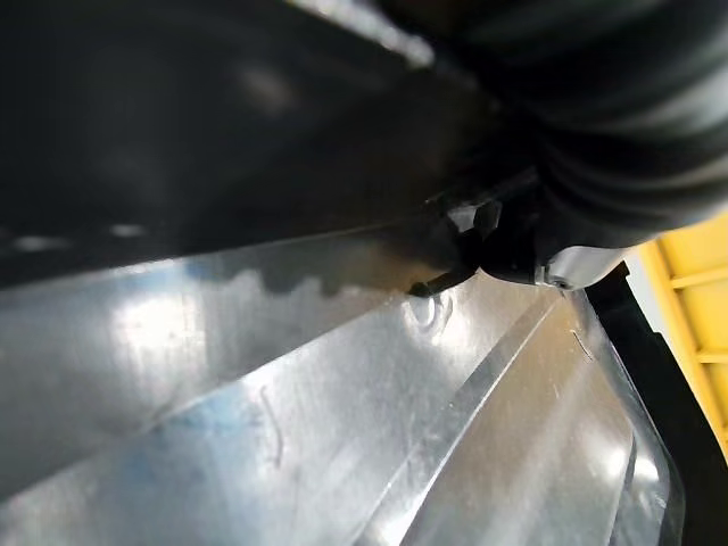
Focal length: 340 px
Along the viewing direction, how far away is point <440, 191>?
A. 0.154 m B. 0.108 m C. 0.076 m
C
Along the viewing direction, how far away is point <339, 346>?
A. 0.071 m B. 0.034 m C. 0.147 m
A
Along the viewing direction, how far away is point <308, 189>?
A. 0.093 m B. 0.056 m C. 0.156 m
B
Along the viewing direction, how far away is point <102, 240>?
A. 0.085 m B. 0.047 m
B
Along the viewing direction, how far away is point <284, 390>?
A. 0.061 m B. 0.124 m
A
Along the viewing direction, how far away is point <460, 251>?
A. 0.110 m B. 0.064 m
A
